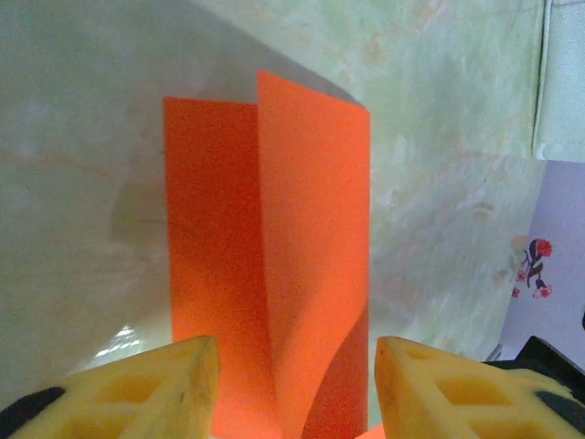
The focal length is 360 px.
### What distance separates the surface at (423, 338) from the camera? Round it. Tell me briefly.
The camera is 30 cm from the surface at (423, 338).

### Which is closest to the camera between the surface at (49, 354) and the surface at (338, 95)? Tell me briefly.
The surface at (49, 354).

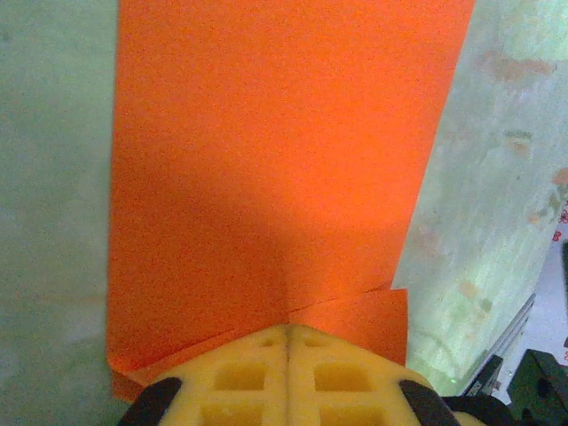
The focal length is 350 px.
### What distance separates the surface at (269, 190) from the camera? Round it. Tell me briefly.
The camera is 8 cm from the surface at (269, 190).

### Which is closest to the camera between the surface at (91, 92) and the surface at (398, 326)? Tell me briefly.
The surface at (91, 92).

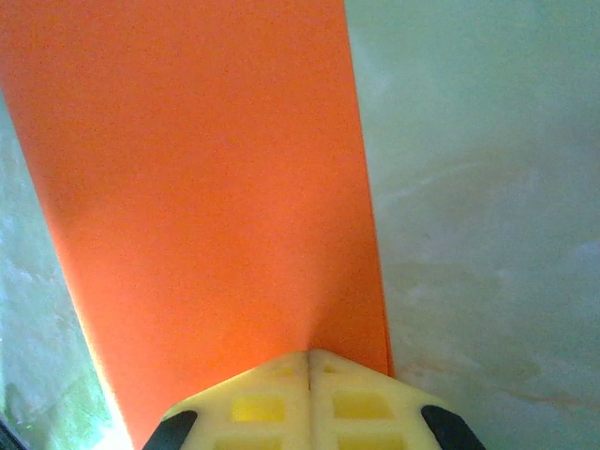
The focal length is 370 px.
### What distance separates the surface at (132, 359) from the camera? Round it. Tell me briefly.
The camera is 15 cm from the surface at (132, 359).

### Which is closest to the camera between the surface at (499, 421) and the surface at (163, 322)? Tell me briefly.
The surface at (499, 421).

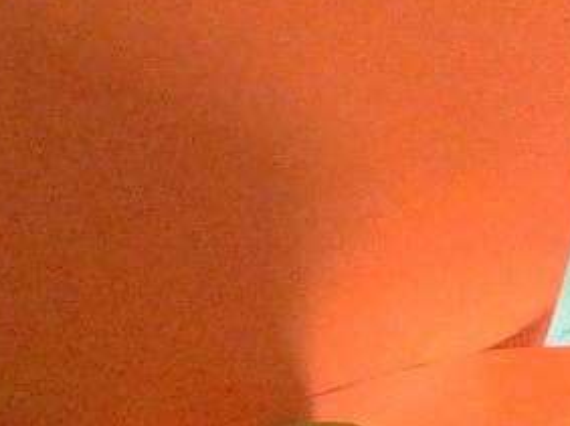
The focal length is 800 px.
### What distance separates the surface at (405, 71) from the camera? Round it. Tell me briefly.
The camera is 9 cm from the surface at (405, 71).

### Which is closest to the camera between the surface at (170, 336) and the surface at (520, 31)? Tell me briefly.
The surface at (170, 336).

